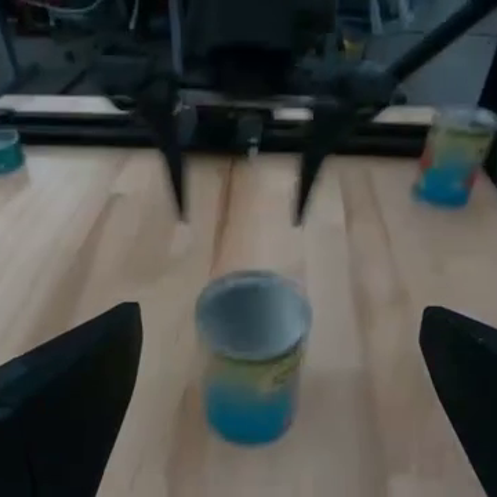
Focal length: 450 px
In the left-right direction, the can at pixel [251, 309] is displaced from the claw by 1 cm to the left.
In this image, the depth of the can at pixel [251, 309] is roughly 27 cm.
